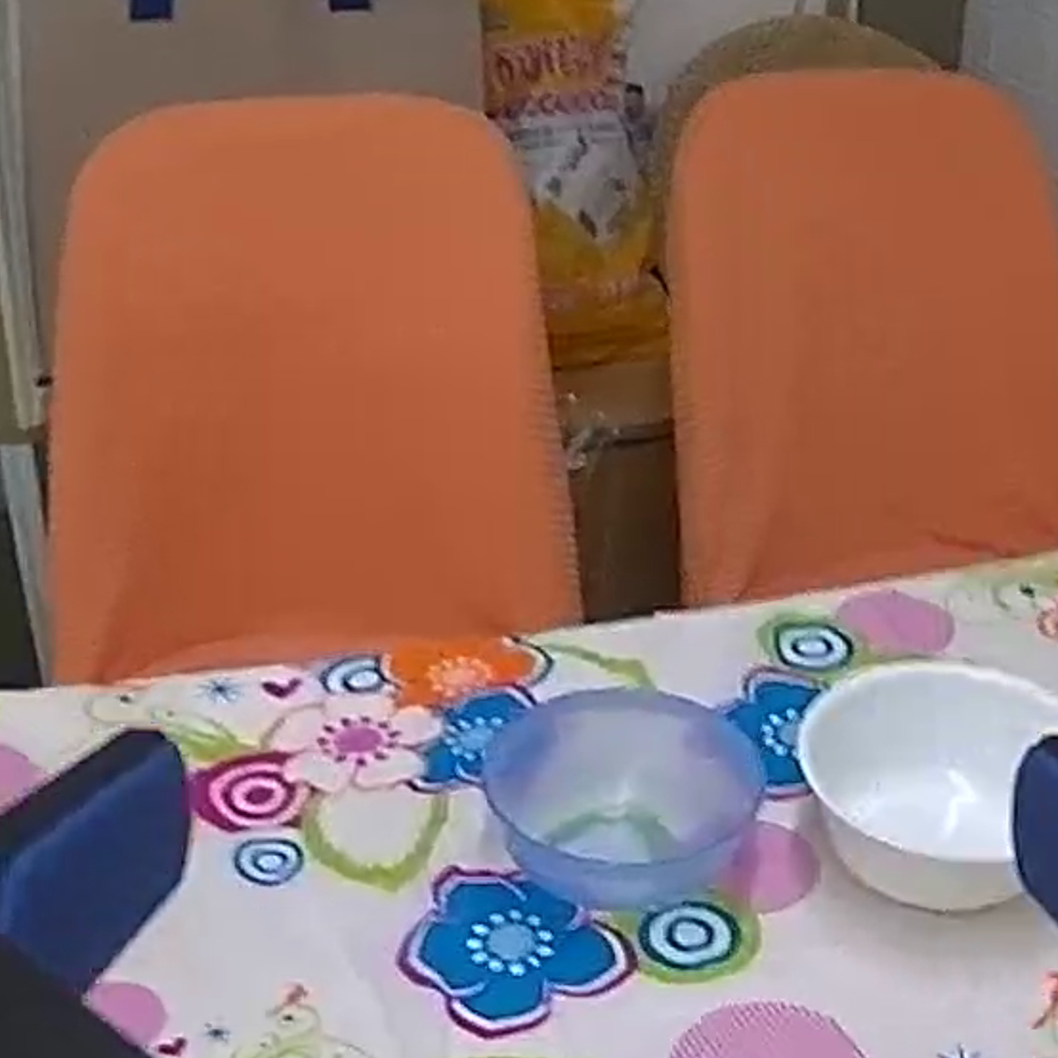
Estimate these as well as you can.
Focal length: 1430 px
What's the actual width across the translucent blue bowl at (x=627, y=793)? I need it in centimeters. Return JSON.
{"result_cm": 9.7}
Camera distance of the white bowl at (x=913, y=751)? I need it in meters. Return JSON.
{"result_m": 0.549}
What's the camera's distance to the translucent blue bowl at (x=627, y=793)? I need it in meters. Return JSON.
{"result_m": 0.539}
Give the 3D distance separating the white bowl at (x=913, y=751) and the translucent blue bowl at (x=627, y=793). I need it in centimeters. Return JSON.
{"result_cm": 11.5}
